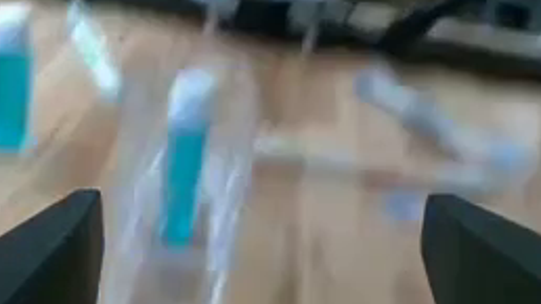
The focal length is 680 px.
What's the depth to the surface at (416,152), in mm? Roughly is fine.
The depth is 564 millimeters.
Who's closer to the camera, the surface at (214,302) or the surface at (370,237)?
Looks like the surface at (214,302).
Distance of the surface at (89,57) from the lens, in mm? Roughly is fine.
597 millimeters, roughly.
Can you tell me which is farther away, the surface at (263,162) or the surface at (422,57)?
the surface at (422,57)
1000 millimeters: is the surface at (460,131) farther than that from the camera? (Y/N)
N.
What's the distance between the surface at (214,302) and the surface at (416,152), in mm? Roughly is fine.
Around 266 millimeters, point to point.
